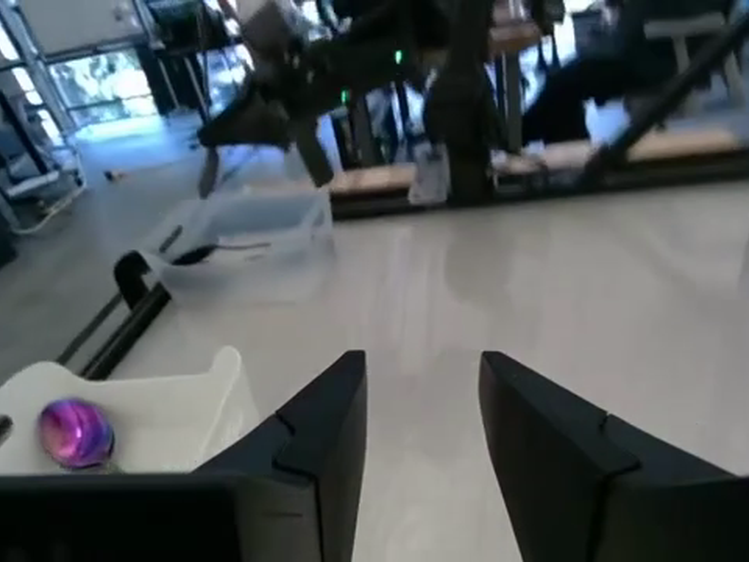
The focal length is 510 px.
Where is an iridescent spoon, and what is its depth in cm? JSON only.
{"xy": [75, 426], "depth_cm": 37.9}
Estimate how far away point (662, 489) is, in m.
0.05
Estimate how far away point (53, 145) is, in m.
4.07
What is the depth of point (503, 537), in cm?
30.0
